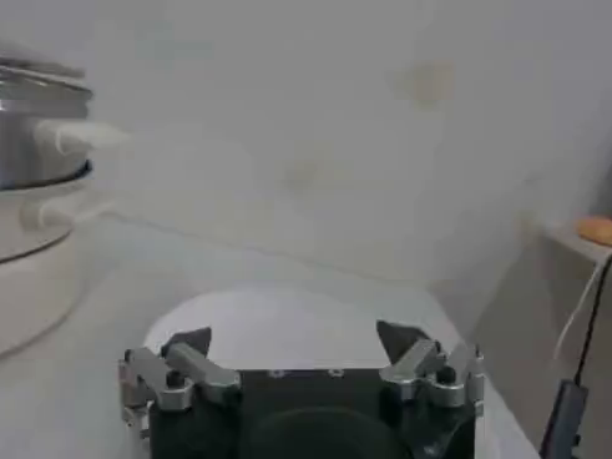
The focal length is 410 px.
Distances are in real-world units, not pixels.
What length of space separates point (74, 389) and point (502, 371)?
688 mm

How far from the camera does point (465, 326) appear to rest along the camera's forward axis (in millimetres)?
722

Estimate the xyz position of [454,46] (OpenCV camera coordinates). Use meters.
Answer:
(0.213, -0.263, 0.612)

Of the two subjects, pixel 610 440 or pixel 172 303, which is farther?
pixel 610 440

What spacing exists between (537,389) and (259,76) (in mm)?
708

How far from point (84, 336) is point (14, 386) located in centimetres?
8.2

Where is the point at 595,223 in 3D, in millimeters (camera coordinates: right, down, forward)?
(391, -7, 582)

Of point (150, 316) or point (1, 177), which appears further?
point (150, 316)

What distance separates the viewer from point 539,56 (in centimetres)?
61.4

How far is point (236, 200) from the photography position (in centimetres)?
67.9

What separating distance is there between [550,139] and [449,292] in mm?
280

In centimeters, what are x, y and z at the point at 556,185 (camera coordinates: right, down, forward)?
(38.4, -6.8, 65.8)

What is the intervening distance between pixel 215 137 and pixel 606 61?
0.579m

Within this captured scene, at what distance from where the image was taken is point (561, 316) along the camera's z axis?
70.4 cm

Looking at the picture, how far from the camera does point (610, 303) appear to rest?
2.195 ft

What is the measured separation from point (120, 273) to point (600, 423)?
80.2 centimetres

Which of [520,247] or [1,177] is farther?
[520,247]

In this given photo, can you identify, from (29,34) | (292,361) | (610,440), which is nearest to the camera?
(292,361)

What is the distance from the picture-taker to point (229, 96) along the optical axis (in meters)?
0.636

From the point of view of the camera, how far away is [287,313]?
1.612 feet

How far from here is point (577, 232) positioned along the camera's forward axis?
1.976 ft

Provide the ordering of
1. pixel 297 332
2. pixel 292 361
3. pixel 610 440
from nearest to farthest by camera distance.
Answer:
pixel 292 361 < pixel 297 332 < pixel 610 440

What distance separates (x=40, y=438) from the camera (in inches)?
10.53
